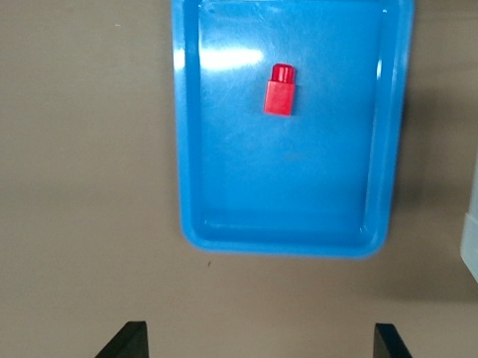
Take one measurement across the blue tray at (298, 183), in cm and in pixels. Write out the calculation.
Actual span ≈ 26.4 cm
Opposite edges: (176, 109), (399, 115)
Span in pixels = sqrt((399 - 176)^2 + (115 - 109)^2) = 223 px
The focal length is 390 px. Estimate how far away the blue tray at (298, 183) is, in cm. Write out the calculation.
Depth = focal length * actual span / span in pixels = 390 * 26.4 / 223 = 46.2 cm
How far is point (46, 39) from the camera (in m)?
0.46
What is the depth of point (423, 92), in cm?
46.4
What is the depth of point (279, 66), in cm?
44.1
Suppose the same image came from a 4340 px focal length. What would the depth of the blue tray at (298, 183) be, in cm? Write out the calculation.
Depth = focal length * actual span / span in pixels = 4340 * 26.4 / 223 = 513.8 cm
